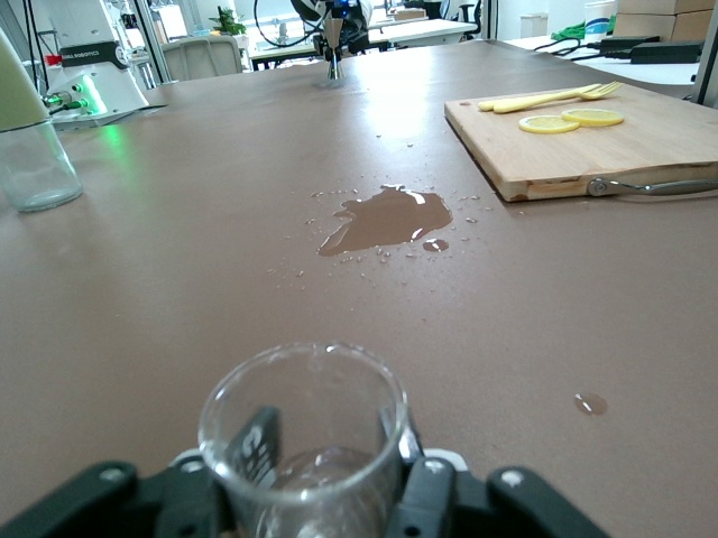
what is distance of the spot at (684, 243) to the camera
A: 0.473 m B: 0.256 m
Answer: B
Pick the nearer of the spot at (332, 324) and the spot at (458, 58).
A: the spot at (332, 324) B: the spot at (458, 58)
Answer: A
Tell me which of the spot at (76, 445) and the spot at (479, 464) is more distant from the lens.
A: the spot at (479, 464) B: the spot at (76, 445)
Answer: B
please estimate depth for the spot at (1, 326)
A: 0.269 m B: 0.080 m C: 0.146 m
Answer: A
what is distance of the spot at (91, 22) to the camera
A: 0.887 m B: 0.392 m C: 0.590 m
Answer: A
